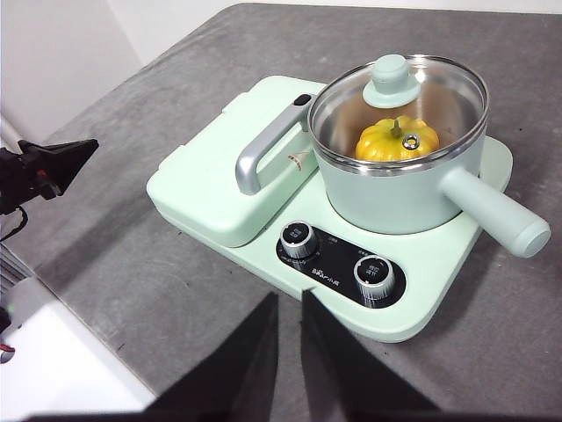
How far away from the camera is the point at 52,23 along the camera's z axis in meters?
1.324

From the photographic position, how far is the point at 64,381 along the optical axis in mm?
428

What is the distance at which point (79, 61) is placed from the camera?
1.429 metres

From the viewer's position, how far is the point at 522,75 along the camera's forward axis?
560 mm

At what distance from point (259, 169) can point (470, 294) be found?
238 mm

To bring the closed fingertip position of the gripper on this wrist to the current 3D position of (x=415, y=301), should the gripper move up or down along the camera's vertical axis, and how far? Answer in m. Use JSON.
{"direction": "down", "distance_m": 0.047}

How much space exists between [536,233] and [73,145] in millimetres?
497

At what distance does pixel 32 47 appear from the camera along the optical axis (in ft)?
4.336

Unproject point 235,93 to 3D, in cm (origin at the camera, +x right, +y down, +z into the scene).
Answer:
(-9.7, -21.6, 73.7)

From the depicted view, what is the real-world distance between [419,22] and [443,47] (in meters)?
0.108

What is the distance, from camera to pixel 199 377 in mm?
76

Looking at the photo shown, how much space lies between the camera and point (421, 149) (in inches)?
13.90

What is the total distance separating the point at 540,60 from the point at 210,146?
1.596ft

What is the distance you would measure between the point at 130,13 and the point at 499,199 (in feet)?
4.756

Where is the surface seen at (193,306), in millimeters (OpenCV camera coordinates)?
(-107, 109, 449)

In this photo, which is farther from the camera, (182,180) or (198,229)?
(182,180)

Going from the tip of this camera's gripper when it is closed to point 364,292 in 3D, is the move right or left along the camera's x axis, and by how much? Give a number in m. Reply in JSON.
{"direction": "right", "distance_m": 0.064}

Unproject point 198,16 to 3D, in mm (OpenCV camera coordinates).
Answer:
(-263, -570, 1172)

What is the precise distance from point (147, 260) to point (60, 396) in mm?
172

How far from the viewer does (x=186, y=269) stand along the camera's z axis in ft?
1.596

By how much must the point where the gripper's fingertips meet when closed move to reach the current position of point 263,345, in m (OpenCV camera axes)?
(-0.006, 0.001, -0.034)

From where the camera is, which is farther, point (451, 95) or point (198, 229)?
point (198, 229)

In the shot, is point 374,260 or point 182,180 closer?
point 374,260

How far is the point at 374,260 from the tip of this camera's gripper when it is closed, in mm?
230

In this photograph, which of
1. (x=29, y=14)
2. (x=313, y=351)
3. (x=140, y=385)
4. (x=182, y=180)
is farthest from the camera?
(x=29, y=14)

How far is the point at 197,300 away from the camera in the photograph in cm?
45.3

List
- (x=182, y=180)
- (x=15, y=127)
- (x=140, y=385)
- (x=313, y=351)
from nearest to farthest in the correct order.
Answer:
(x=313, y=351) → (x=140, y=385) → (x=182, y=180) → (x=15, y=127)
